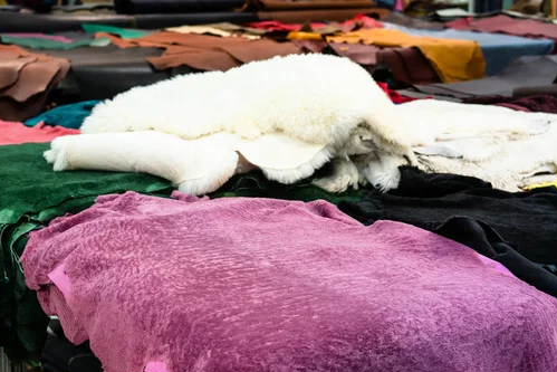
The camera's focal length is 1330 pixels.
The range offset of the yellow fabric piece at (431,48) beyond the spot at (111,125) is 1.42 m.
As the crow flies, the spot at (493,371) to the yellow fabric piece at (431,48) is 2.37 m.
The range from the camera to the spot at (493,371) is 2.53 m.
The camera sees the spot at (11,222) at a depth of 2.88 m.
The distance between the lens and the spot at (112,228) is 2.74 m.
